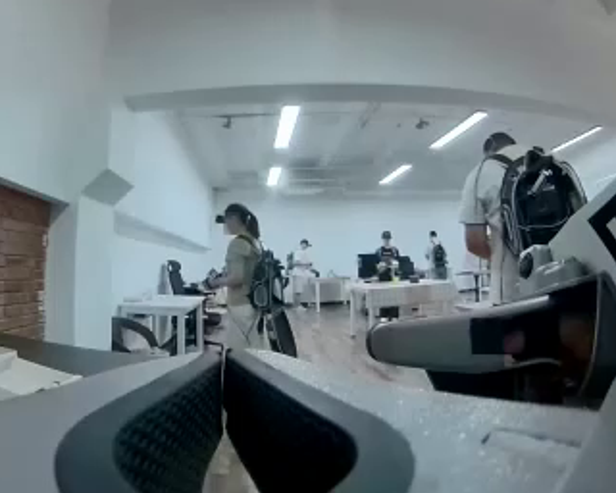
Prompt: How far does the surface at (287, 384) lie from the point of view of this shot (cm)? Answer in JSON.
Response: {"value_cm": 8}

Prompt: Is the surface at (335, 41) nearer to the camera than the surface at (133, 205), or the other way round? Answer in JSON.
Response: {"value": "surface at (335, 41)"}

Prompt: Which is at a greater distance from the camera, the surface at (129, 49) or the surface at (387, 299)? Answer in JSON.
Response: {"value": "surface at (387, 299)"}

Prompt: How far is the surface at (247, 85) from me, looking through this camera (cm)? Answer in JSON.
Response: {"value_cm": 153}

